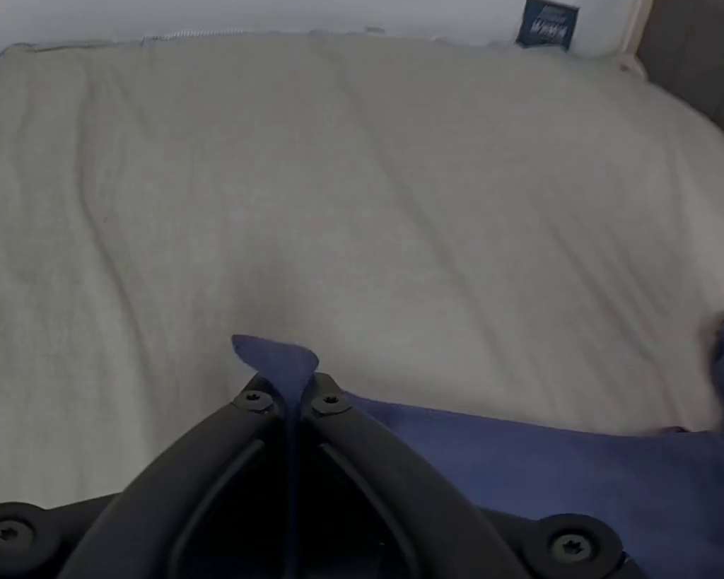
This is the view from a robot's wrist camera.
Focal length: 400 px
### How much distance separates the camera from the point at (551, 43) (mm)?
840

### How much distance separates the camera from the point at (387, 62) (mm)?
580

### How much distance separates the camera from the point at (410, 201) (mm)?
364

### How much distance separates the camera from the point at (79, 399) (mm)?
206

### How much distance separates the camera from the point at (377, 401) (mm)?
246

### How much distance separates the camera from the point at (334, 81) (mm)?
502

